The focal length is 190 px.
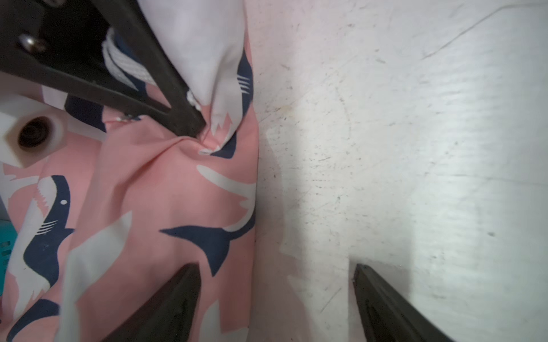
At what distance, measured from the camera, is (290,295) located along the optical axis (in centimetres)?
11.4

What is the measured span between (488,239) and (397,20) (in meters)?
0.096

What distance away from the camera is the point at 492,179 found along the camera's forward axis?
0.077 meters

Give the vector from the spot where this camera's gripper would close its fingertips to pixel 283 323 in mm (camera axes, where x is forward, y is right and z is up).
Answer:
(21, 5, -39)

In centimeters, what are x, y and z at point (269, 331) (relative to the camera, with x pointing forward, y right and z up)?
(12.1, -0.3, -9.7)

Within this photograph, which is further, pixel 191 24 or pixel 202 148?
pixel 202 148

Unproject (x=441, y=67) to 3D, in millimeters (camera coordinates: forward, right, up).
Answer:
(81, 71, 40)

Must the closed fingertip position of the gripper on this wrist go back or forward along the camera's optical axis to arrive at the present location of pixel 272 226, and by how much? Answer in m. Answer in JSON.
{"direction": "forward", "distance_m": 0.020}

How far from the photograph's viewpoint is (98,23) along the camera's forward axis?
82mm

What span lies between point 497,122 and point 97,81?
0.550 ft

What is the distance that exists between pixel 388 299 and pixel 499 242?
5.2cm

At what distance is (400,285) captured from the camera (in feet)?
0.301

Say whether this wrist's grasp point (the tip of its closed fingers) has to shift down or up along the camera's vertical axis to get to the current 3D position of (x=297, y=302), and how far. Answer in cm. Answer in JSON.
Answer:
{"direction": "down", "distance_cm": 2.3}

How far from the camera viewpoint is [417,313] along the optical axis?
0.064m

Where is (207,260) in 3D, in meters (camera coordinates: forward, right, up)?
(0.087, -0.030, -0.039)

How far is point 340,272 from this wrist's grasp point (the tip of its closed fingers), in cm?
3.6

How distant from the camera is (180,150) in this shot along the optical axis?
0.090 metres

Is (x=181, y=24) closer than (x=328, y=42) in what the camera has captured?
Yes

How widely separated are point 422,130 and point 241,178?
8.7cm

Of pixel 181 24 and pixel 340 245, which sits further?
pixel 340 245

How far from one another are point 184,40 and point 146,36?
1.4cm

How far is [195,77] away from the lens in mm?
80

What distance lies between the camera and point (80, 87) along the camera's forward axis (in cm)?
8.3

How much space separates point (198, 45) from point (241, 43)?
0.067 ft

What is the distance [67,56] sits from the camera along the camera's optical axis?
0.082m
